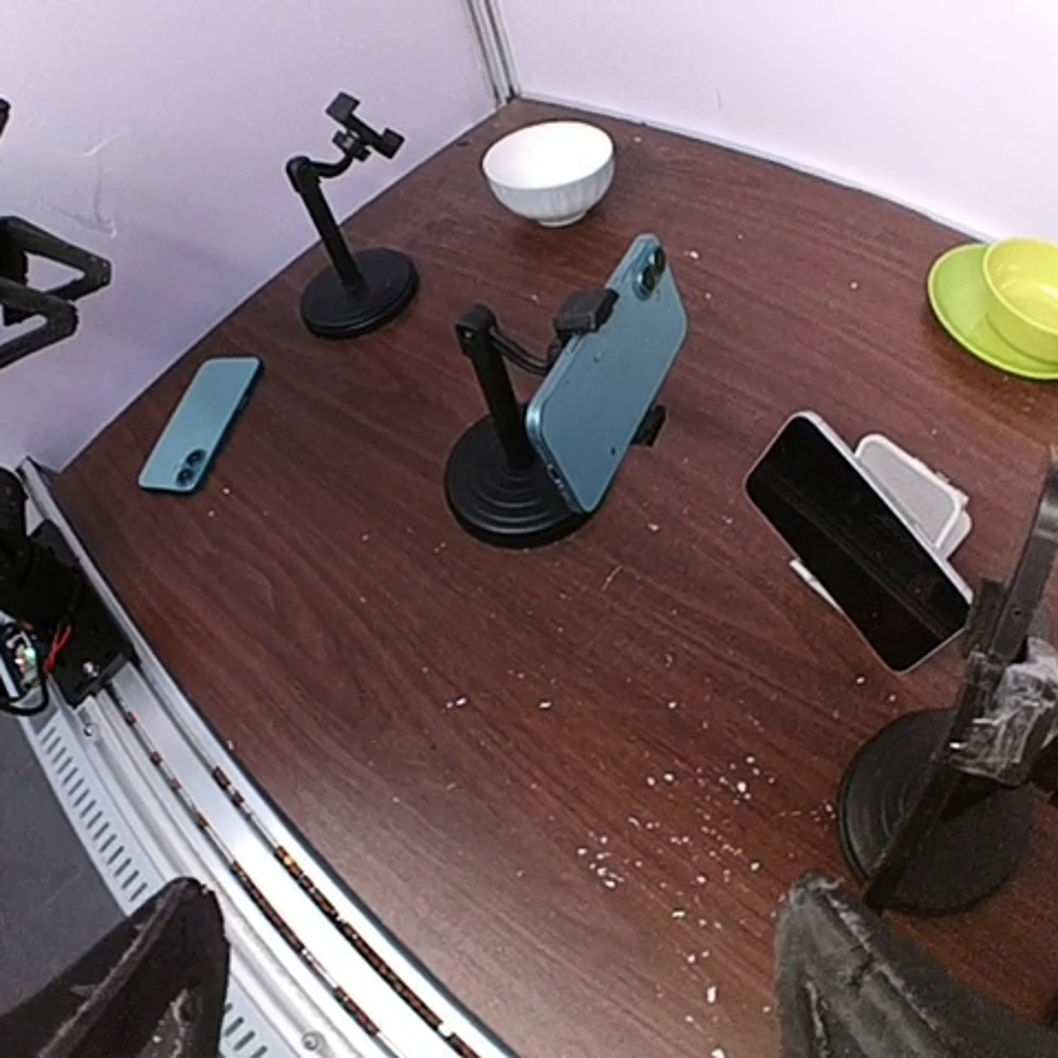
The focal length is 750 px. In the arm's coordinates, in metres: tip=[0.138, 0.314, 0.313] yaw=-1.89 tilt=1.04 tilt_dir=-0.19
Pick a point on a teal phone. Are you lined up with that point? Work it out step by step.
Teal phone: pixel (589, 408)
Where the gripper would land if it went straight down: (636, 959)
Error right in the picture ≈ 0.013 m, after correcting for the viewing angle (in raw pixels, the point is left of the landing spot)
Error up in the picture ≈ 0.233 m
Picture right, in the arm's axes = (cos(yaw), sin(yaw)) = (cos(-1.89), sin(-1.89)) = (-0.314, -0.949)
Picture up, in the arm's axes = (-sin(yaw), cos(yaw)) = (0.949, -0.314)
Move = error right · picture right + error up · picture up = 0.013 · (-0.314, -0.949) + 0.233 · (0.949, -0.314) = (0.217, -0.085) m
New position = tip + move = (0.138, 0.314) + (0.217, -0.085) = (0.355, 0.229) m
Distance to move = √(0.217² + (-0.085)²) = 0.233 m
Lined up (within 0.02 m)? 0.233 ≥ 0.02, so no
